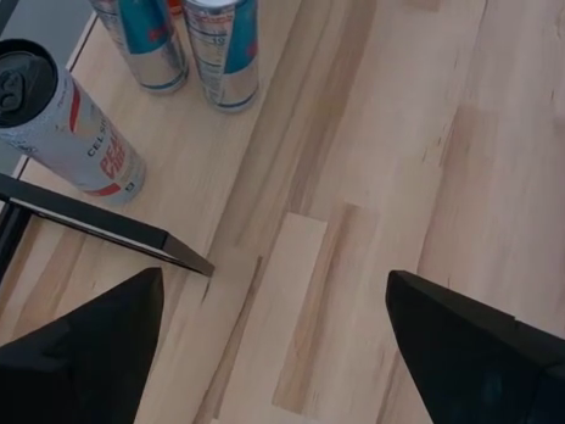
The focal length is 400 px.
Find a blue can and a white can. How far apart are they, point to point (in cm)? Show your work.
Blue can: pixel (143, 49), depth ≈ 31.3 cm
White can: pixel (26, 99), depth ≈ 21.3 cm
Difference in the image plane ≈ 8.0 cm
Depth difference = 31.3 − 21.3 = 10.0 cm
Straight-line distance = √(difference in the image plane² + depth difference²) = √(8.0² + 10.0²) = 12.8 cm
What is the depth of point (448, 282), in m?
0.37
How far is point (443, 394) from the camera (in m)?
0.08
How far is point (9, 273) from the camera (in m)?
0.40
